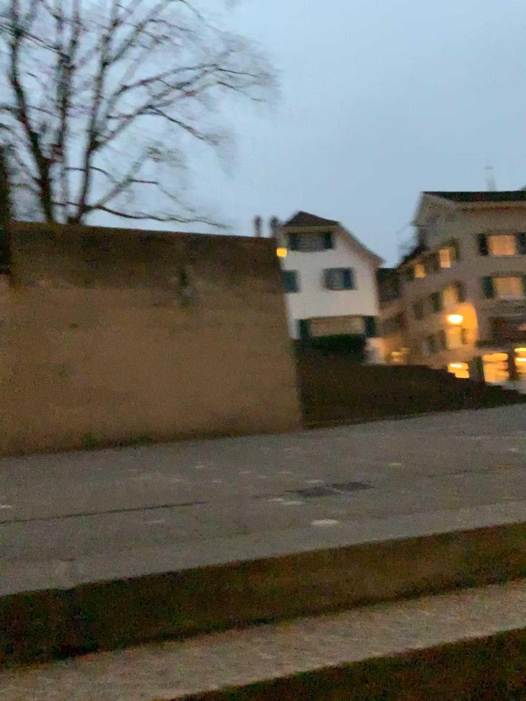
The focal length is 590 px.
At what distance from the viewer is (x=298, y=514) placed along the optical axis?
221cm

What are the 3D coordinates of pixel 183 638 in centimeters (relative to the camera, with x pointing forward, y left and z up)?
(147, 20, -74)

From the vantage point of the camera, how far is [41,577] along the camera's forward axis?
149 centimetres

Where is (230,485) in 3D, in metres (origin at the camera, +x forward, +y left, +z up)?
(3.64, 0.20, -0.88)

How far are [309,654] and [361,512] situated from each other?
79 cm

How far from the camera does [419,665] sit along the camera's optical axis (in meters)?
1.38

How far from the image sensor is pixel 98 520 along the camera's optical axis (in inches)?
107

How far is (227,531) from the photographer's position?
193 cm

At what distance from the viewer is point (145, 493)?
11.4 ft

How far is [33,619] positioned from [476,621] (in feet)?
3.54

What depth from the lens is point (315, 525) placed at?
187 centimetres

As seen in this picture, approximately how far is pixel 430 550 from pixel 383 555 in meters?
0.16

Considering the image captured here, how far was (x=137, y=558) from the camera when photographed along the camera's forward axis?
158cm

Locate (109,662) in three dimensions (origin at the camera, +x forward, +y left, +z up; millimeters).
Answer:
(1323, 344, -723)

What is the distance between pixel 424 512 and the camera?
1.95 m
